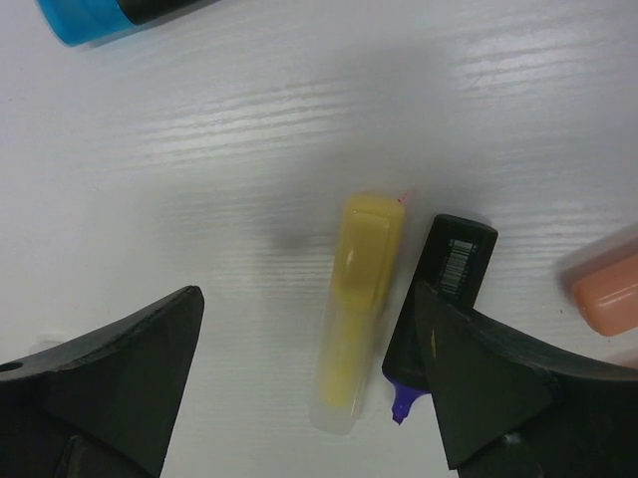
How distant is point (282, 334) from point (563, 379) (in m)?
0.141

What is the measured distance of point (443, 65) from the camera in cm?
13.5

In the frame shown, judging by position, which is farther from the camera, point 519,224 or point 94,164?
point 94,164

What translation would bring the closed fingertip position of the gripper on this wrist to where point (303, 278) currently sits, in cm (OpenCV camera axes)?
(-0.2, -0.3, 2.6)

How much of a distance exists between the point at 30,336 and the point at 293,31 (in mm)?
220

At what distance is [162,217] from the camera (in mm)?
179

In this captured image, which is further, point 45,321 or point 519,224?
point 45,321

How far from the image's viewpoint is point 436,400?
0.403ft

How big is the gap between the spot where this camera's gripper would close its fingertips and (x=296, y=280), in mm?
28

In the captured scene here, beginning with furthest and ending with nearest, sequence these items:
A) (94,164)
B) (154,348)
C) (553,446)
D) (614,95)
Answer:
(94,164)
(614,95)
(154,348)
(553,446)

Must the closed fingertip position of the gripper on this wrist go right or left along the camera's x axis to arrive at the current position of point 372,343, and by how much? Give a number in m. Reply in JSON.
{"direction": "right", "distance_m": 0.028}

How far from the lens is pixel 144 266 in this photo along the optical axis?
191mm

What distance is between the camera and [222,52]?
0.149m

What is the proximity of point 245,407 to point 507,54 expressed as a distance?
0.199m

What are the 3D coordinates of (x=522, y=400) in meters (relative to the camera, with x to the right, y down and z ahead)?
(0.037, 0.029, 0.071)

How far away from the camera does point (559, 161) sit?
0.454 feet

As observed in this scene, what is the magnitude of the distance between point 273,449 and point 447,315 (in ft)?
0.503

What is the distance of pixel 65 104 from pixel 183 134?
0.057 m

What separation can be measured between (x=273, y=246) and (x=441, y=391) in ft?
0.295

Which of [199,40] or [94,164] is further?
[94,164]

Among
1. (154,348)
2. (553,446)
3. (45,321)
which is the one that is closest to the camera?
(553,446)

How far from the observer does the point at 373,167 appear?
15.2 cm

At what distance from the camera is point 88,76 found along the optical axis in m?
0.163

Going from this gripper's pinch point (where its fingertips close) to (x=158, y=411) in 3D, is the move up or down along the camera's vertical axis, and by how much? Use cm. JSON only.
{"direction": "down", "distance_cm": 2.8}

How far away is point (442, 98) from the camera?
13.9cm

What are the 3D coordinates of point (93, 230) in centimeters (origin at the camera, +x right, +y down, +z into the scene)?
(-11.0, -0.5, 19.0)

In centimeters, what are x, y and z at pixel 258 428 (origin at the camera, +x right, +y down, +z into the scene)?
(-3.4, 10.2, 21.3)
